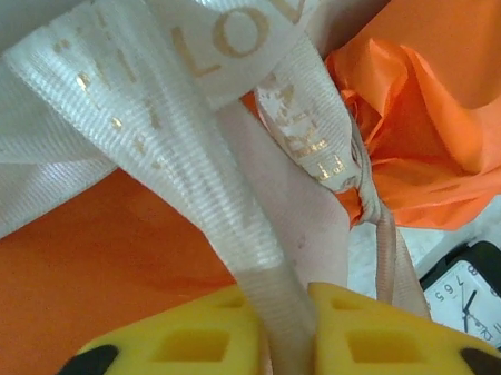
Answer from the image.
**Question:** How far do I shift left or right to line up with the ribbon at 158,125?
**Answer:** Left: 1.8 centimeters

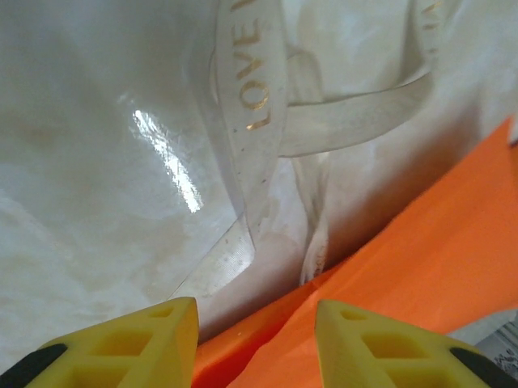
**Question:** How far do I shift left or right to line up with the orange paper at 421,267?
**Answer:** Right: 13.1 centimeters

